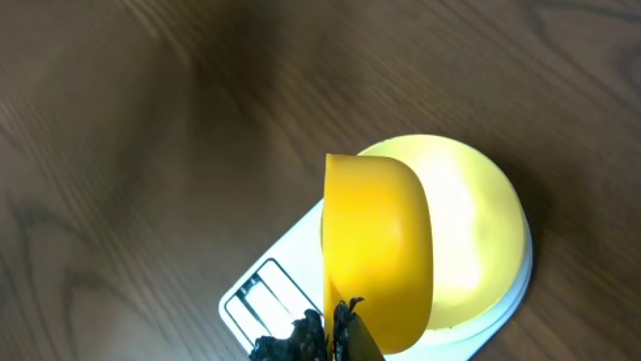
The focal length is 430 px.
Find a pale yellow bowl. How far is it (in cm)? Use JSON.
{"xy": [479, 232], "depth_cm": 27.2}
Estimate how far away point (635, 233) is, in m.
0.30
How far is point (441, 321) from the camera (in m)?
0.24
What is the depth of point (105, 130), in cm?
42.8
